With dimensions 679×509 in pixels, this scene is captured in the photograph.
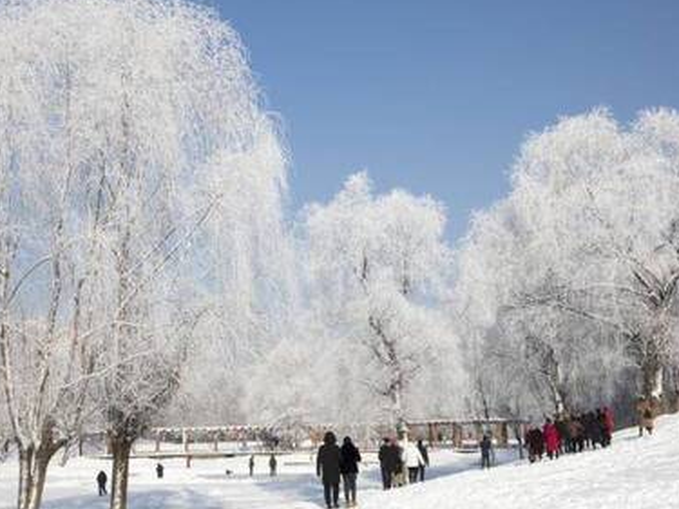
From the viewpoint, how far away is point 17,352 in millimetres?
17725

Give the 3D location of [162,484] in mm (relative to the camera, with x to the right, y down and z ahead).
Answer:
(-9524, 12328, 47247)

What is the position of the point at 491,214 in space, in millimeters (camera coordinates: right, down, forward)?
(7230, -1899, 41534)

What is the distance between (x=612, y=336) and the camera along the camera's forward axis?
1333 inches

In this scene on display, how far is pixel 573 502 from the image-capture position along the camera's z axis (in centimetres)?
1616

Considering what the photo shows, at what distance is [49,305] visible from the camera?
17559mm

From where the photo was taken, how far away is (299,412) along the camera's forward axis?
2755 inches

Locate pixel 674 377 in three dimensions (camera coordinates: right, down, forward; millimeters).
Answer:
(13626, 5002, 35726)

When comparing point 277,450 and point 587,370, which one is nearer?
point 587,370

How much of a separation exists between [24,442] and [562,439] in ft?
64.3

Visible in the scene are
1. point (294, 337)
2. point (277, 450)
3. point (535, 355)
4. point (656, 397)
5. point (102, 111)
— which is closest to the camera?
point (102, 111)

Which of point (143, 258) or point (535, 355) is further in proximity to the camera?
point (535, 355)

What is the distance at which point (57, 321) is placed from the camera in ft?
57.8

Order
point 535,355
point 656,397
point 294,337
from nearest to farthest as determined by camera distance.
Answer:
point 294,337 < point 656,397 < point 535,355

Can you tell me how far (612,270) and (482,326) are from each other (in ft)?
32.1

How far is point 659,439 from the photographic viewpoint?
23558mm

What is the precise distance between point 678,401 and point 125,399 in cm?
2297

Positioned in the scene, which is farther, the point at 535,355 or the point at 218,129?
the point at 535,355

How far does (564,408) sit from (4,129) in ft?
94.6

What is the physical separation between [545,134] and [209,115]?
2078 cm

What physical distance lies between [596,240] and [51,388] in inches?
849

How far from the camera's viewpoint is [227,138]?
64.0 feet

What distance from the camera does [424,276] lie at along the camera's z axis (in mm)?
40077
